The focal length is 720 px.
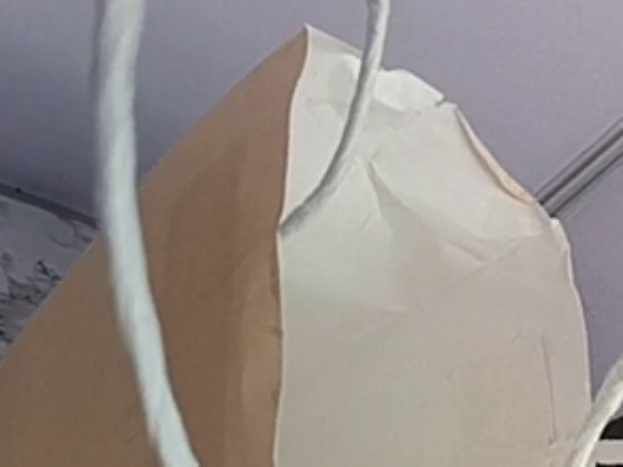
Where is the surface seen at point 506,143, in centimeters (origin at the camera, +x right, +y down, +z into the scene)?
(22.6, -10.4, 81.0)

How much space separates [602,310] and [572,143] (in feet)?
0.66

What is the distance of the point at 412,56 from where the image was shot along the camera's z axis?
687 mm

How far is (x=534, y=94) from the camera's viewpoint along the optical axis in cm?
76.3

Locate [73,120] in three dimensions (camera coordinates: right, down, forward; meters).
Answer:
(-0.219, -0.106, 0.636)

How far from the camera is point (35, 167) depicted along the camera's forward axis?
65.8cm

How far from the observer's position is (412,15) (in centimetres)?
65.2

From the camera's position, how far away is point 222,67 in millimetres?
641

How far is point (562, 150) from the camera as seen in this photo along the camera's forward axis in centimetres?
83.9

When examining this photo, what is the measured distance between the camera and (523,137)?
80.6 centimetres

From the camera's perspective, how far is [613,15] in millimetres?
705

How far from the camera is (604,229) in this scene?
32.70 inches

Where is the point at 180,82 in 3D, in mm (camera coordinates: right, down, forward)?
(-118, -139, 640)
